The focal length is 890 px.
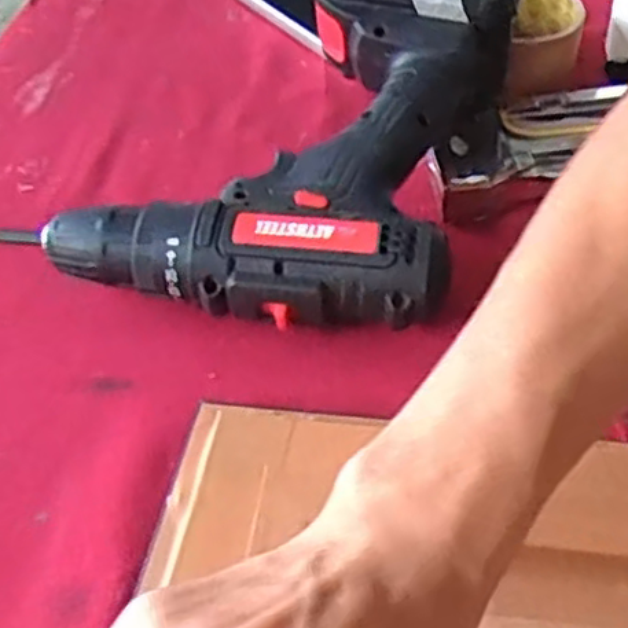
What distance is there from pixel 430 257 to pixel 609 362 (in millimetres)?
130

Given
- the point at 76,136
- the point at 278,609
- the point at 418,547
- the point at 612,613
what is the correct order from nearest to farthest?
the point at 278,609, the point at 418,547, the point at 612,613, the point at 76,136

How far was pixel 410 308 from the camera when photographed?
38.2 cm

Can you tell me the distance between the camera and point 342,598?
0.220 metres

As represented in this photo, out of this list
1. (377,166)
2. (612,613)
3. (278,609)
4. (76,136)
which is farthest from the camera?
(76,136)

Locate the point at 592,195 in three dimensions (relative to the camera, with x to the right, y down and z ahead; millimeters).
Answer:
(87, -37, 271)

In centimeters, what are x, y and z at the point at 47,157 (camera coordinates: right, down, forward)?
(-15.3, -9.0, 51.5)

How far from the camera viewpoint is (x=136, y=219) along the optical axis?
16.00 inches

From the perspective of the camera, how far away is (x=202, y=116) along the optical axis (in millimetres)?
526

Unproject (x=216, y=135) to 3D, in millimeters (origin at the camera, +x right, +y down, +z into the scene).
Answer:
(-57, -105, 518)

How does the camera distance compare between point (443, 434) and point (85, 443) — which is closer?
point (443, 434)

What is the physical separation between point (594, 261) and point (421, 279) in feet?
0.398

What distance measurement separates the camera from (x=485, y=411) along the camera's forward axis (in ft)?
0.826

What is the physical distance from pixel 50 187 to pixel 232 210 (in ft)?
0.497

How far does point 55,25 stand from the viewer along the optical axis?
0.614 m

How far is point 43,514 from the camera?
1.174ft

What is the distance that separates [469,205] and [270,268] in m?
0.123

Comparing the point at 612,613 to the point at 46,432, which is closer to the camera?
the point at 612,613

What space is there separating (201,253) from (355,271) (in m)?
0.068

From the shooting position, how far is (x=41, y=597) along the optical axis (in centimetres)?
33.1

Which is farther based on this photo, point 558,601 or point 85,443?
point 85,443

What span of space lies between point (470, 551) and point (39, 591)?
0.568 ft

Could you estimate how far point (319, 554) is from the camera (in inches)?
9.43
